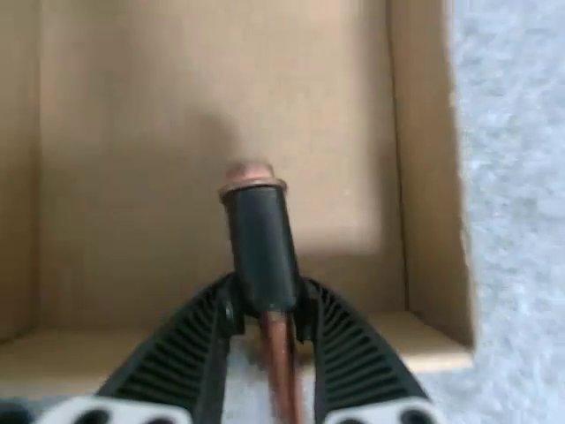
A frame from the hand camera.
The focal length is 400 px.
depth of the copper-coloured bolt near column 252, row 177: 12.1 centimeters
line length the copper-coloured bolt near column 252, row 177 to the black cylindrical sleeve near column 260, row 247: 2.1 centimeters
more remote of point column 68, row 83 and the black cylindrical sleeve near column 260, row 247: point column 68, row 83
range to point column 342, row 114: 17.1 centimeters
camera-to-point column 175, row 336 distance: 9.4 centimeters
point column 279, row 153 depth value: 16.8 centimeters
